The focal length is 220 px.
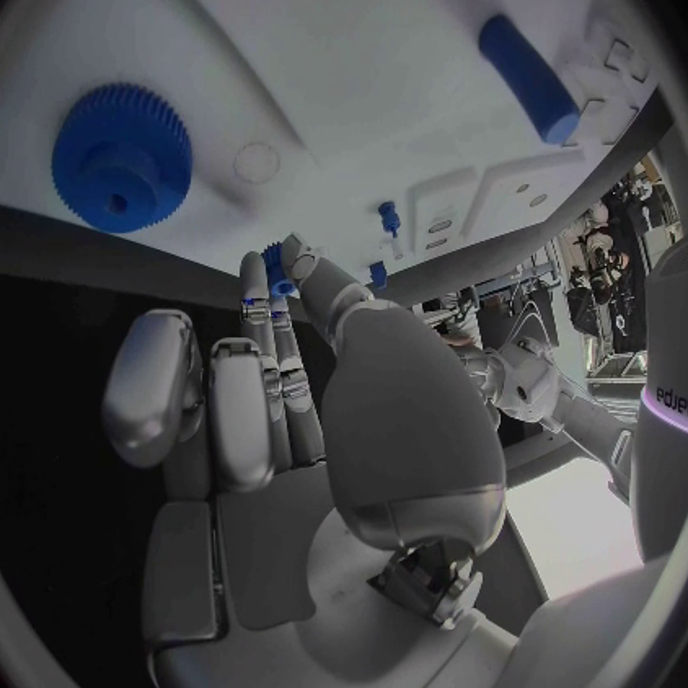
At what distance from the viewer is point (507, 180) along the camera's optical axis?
0.418 feet

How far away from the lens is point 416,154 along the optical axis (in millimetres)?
107

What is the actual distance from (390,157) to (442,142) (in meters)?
0.033

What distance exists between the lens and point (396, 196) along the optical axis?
0.472 feet

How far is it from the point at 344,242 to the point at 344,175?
7.6 cm

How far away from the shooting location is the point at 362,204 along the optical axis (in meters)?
0.144

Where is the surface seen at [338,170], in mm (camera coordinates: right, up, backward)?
(-2, 77, -108)

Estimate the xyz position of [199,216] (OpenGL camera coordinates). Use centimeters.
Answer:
(-8.3, 6.0, -10.1)

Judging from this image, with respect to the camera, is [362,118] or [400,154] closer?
[362,118]

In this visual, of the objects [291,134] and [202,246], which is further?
[202,246]

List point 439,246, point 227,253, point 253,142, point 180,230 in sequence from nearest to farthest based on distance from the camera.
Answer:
point 253,142
point 180,230
point 227,253
point 439,246

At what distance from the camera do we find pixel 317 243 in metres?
0.178

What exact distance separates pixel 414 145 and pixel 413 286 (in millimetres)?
349

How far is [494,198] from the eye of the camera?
0.152 metres

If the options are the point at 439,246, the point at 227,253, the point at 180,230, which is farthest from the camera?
the point at 439,246

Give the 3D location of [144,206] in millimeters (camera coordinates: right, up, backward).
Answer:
(-79, 44, -58)

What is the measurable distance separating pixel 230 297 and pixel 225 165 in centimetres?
17.5

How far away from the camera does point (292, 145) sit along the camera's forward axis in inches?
3.34

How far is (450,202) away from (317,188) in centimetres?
10.9

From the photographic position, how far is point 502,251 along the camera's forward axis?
35.5 centimetres

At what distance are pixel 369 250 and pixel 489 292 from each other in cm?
130.2

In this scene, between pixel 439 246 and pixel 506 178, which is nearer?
pixel 506 178

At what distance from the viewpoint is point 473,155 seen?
11.3 centimetres
